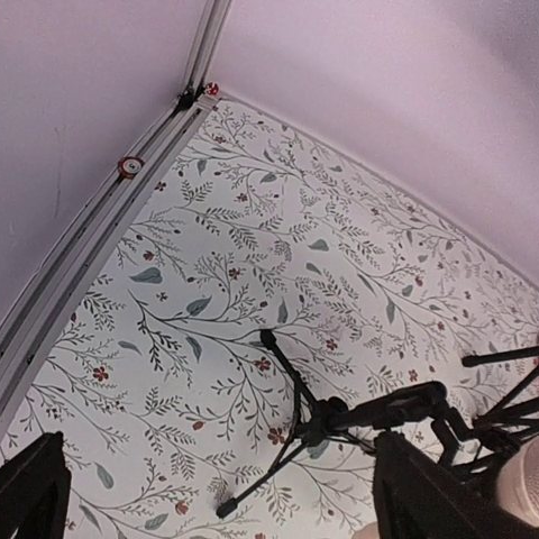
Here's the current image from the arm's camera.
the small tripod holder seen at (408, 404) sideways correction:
right: 112 mm
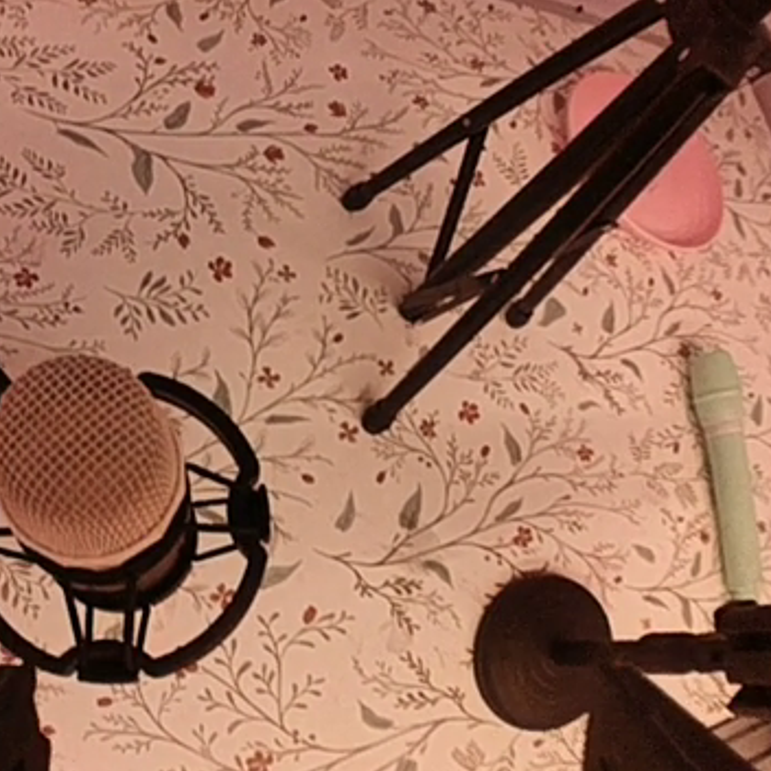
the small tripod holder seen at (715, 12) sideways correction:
right: 154 mm
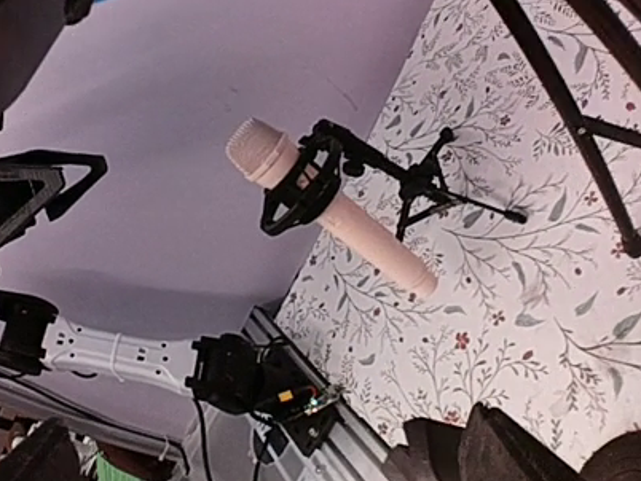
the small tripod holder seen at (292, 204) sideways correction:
right: 22 mm
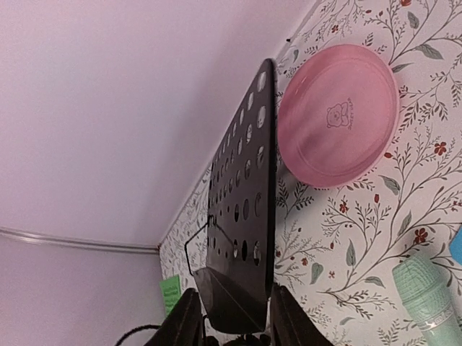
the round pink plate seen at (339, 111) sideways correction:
right: 143 mm
